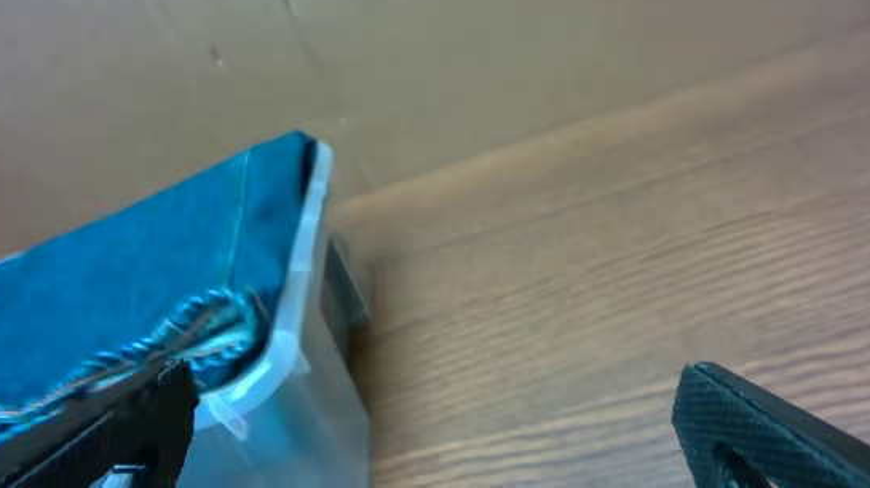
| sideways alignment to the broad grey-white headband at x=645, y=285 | No broad grey-white headband visible. |
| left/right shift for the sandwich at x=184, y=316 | Sandwich not visible. |
